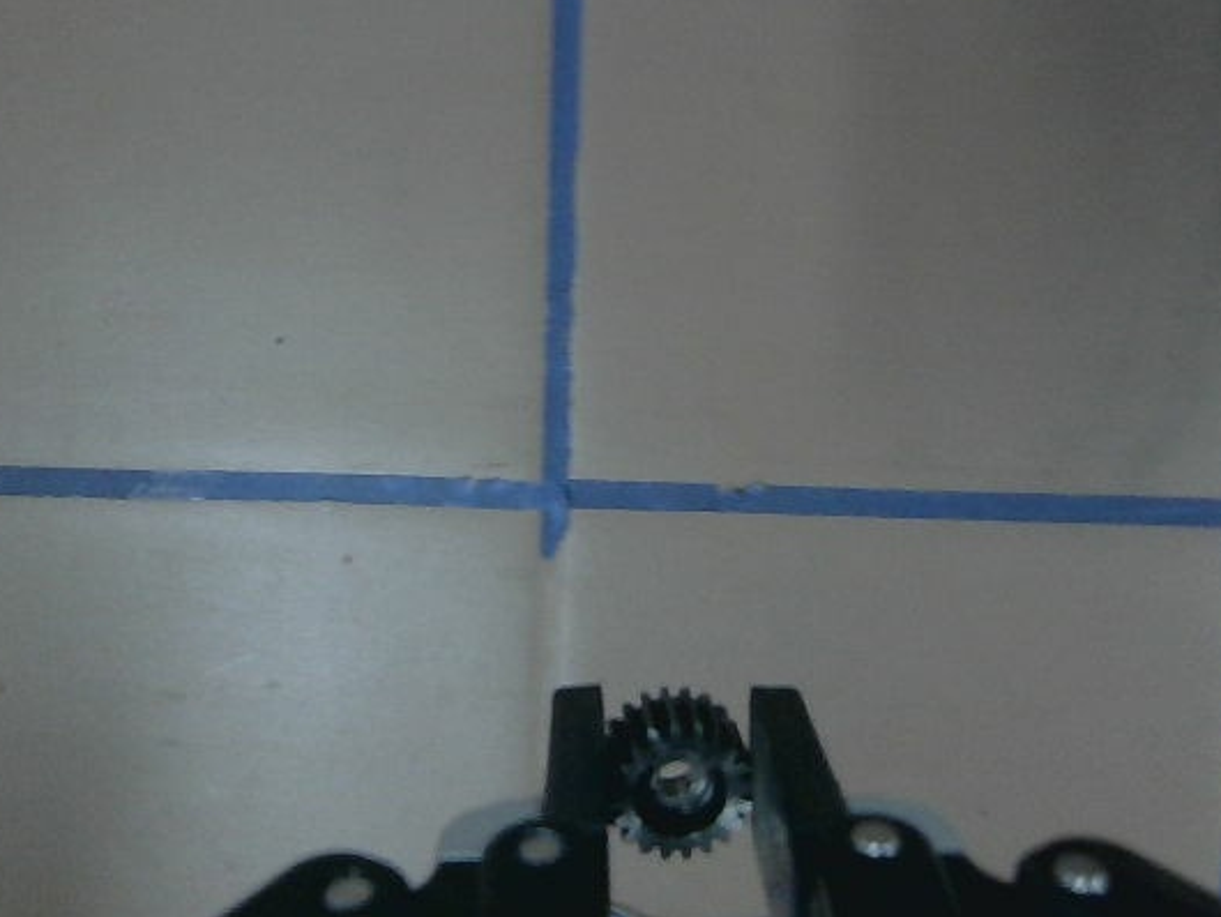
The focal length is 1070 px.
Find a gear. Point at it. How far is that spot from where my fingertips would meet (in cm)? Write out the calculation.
Where the fingertips would meet: at (676, 757), depth ≈ 16.0 cm
Gear: at (680, 759), depth ≈ 15.3 cm
Ahead = object depth − fingertip depth = 15.3 − 16.0 = -0.7 cm
Right of the fingertips ≈ 0.0 cm
Down from the fingertips ≈ -0.3 cm
Total distance = √(ahead² + right² + down²) = √((-0.7)² + 0.0² + (-0.3)²) = 0.8 cm
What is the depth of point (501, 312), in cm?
35.6
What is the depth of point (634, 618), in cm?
37.0
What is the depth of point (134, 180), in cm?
34.8
